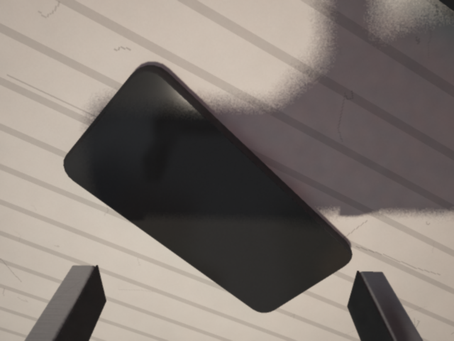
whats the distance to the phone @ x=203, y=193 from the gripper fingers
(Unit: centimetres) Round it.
5
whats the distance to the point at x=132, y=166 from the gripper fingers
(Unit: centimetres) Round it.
8
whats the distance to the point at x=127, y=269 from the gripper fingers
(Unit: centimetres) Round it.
10
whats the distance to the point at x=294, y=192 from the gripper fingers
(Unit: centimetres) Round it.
7
